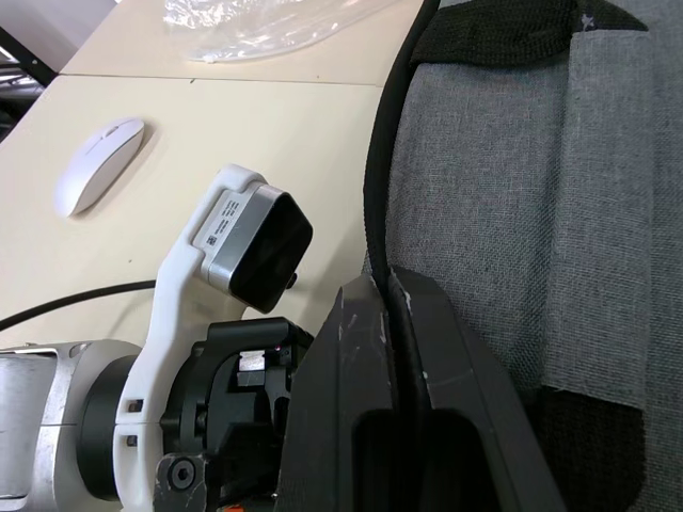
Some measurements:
> Can you estimate how long the mouse is?
approx. 4.5 inches
> What's the distance to the mouse from the camera position?
approx. 14.9 inches
